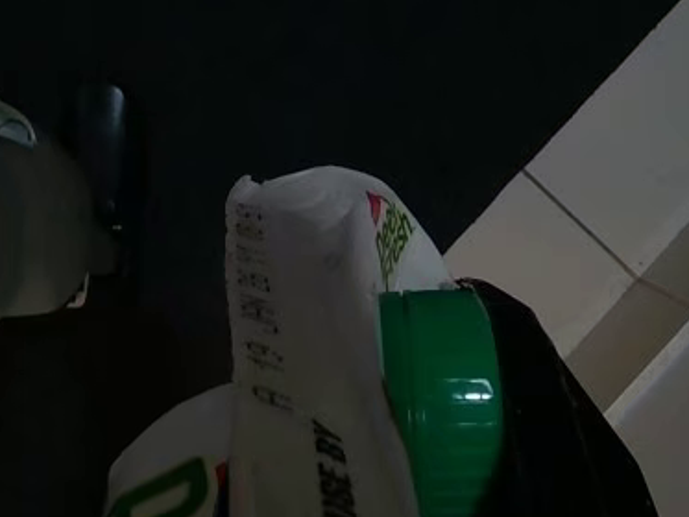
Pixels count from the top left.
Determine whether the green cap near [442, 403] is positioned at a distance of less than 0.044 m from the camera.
no
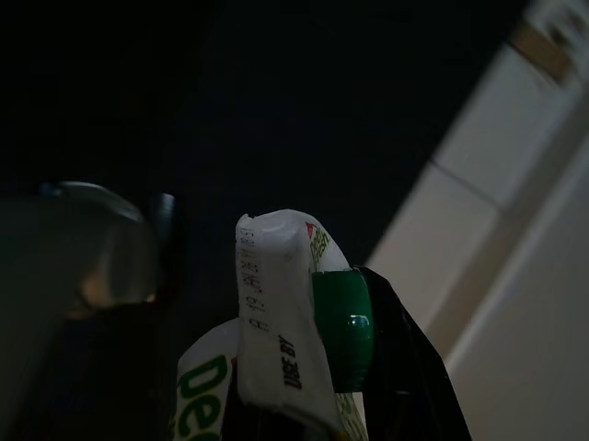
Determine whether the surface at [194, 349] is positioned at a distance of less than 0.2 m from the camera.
yes
